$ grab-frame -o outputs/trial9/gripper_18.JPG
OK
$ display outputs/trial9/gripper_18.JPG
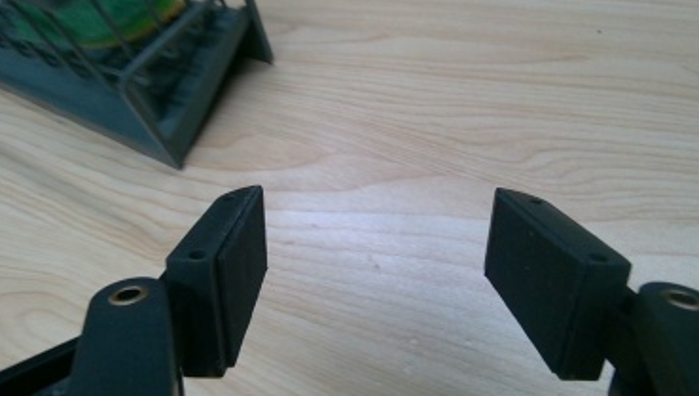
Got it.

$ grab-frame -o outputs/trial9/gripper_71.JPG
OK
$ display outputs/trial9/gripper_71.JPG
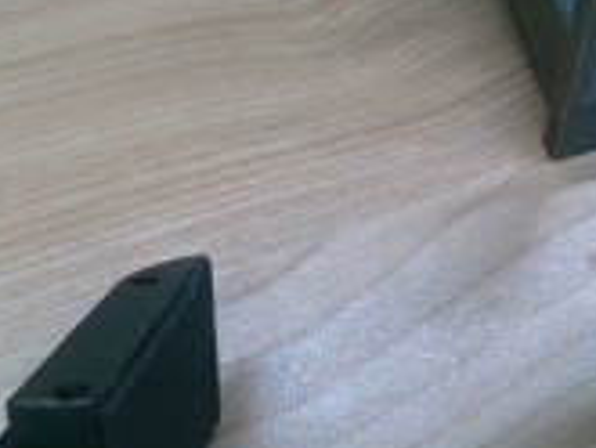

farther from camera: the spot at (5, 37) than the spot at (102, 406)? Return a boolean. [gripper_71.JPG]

True

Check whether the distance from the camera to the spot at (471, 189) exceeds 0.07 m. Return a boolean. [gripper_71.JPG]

True

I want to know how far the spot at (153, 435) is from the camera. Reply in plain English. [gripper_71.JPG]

The distance from the camera to the spot at (153, 435) is 0.075 m.

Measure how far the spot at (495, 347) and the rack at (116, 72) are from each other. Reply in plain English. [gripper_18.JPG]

From the spot at (495, 347) to the rack at (116, 72) it is 0.204 m.

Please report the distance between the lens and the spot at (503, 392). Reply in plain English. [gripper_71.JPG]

The spot at (503, 392) sits 0.104 m from the camera.

